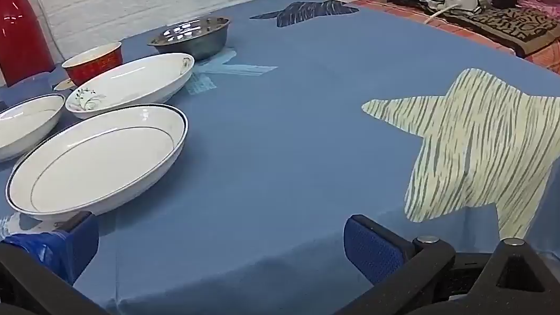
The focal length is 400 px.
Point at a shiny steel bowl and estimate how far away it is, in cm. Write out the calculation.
Position in the image: (200, 38)
Endpoints: (157, 50), (227, 32)
Span in the image = √((227 − 157)² + (50 − 32)²) = 72 px
Physical span ≈ 11.0 cm
Depth = focal length × physical span / span in the image = 400 × 11.0 / 72 = 61.1 cm
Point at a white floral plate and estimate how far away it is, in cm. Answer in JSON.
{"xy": [121, 88], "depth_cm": 55.5}
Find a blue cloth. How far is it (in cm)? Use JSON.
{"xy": [239, 236], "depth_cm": 24.3}
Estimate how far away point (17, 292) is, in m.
0.070
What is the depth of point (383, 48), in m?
0.466
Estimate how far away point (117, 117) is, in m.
0.413
